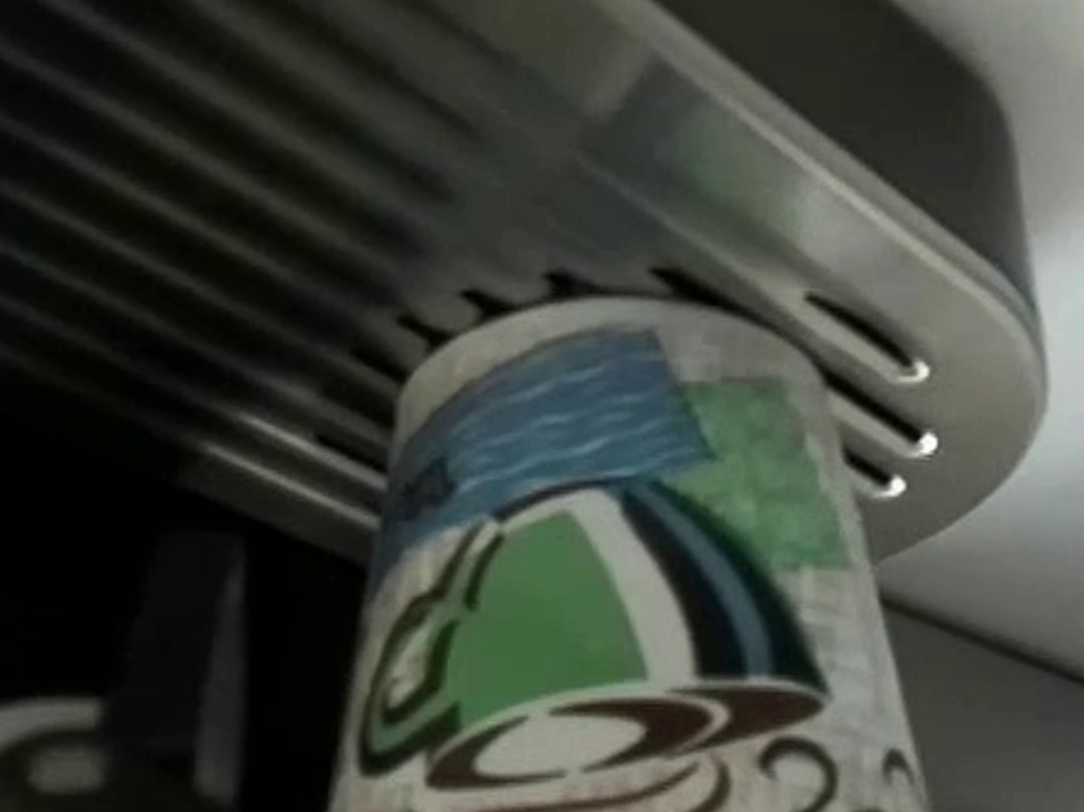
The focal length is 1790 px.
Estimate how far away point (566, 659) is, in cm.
20.1
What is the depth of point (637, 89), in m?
0.193
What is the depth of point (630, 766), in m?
0.191
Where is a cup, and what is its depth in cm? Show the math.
Pixel: (627, 627)
Edge pixels: (357, 643), (892, 654)
Apparent size = sqrt((892 - 357)^2 + (654 - 643)^2) = 535 px
Real size: about 6.2 cm
Depth = focal length * real size / apparent size = 1790 * 6.2 / 535 = 20.7 cm
